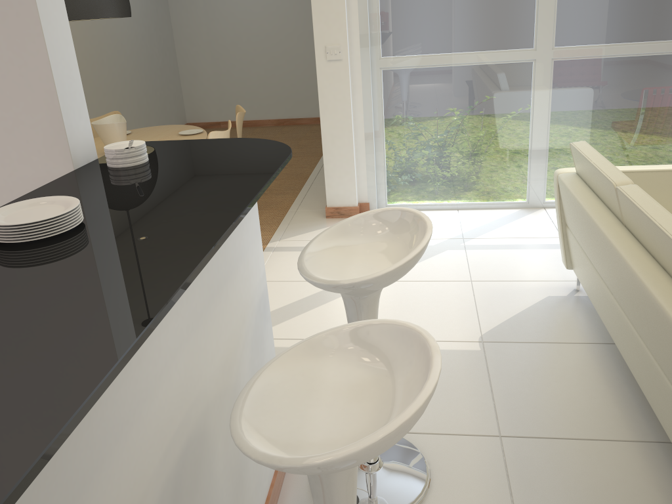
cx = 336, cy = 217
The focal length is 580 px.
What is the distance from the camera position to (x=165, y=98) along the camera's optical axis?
27.6 ft

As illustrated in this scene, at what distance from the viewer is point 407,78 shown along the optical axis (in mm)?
4586

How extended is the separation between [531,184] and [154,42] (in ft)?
18.9

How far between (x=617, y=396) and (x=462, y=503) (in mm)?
947

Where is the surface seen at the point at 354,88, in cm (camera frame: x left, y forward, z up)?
(-15, 460, 102)

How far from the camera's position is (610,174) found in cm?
250

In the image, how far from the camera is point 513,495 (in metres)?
2.07

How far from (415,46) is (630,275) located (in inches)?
114

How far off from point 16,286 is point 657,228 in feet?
6.25

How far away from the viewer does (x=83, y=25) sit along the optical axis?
6.41m

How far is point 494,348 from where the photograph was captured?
294 cm

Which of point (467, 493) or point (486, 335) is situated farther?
point (486, 335)

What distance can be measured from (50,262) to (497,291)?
9.16 ft

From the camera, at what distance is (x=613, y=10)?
4.23m

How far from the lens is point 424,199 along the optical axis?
4917 mm

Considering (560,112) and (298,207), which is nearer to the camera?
(560,112)

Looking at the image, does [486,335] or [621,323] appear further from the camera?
[486,335]

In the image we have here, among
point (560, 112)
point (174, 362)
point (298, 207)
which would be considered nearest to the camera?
point (174, 362)

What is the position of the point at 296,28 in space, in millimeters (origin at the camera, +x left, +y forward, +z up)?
(580, 8481, 2761)

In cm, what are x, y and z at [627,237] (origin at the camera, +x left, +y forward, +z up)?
(-115, 229, -8)

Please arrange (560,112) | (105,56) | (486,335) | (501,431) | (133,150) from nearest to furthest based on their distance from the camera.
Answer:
1. (133,150)
2. (501,431)
3. (486,335)
4. (560,112)
5. (105,56)

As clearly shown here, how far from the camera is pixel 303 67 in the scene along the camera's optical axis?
28.4 feet

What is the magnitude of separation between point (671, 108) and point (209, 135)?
3458mm
